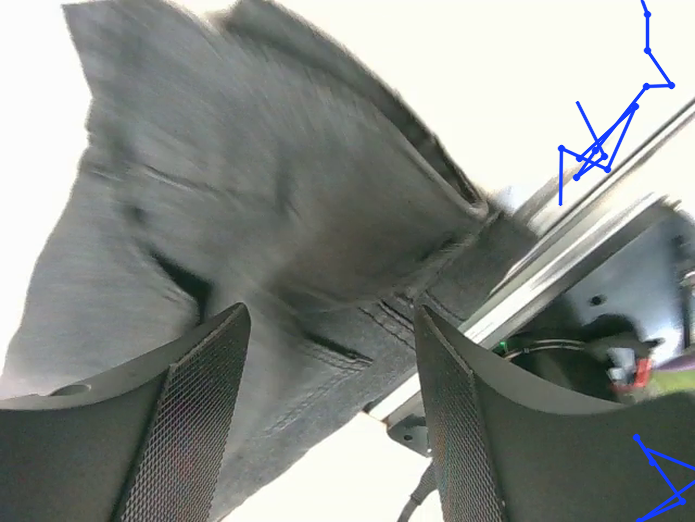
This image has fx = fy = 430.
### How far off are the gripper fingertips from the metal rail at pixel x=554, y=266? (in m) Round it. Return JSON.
{"result_m": 0.12}

